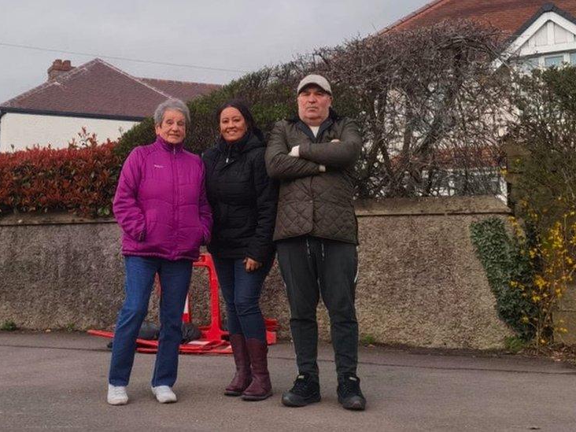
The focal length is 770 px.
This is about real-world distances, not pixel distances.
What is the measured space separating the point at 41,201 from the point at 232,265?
492 centimetres

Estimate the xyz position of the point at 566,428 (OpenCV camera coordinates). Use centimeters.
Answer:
(143, 109, 400)

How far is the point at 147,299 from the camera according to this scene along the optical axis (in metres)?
4.70

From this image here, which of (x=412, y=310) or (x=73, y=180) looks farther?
(x=73, y=180)

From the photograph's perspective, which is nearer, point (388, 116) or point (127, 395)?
point (127, 395)

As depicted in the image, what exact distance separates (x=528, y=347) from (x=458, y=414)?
2.58 meters

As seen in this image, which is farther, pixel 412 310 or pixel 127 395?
pixel 412 310

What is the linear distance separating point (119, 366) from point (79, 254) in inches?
175

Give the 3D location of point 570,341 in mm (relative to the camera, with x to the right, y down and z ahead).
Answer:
(2339, 1036, 6466)

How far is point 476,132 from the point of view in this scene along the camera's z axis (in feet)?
23.7

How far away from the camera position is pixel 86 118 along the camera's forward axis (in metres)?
32.6

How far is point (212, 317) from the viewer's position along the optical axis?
750 centimetres

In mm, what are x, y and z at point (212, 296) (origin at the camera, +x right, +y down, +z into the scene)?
(-732, 782, 7460)

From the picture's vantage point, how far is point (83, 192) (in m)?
8.70

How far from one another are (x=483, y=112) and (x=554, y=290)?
180 cm

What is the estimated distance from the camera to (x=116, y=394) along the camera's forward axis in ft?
14.9

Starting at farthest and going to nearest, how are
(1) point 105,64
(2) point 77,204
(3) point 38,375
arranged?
(1) point 105,64
(2) point 77,204
(3) point 38,375

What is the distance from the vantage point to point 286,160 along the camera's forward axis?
14.8ft

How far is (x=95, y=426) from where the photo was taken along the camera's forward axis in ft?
13.0

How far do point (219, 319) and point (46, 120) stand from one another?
2679 centimetres

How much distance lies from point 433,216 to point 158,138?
3.17m

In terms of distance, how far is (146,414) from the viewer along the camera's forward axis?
430cm

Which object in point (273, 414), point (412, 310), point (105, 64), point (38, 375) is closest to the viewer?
point (273, 414)
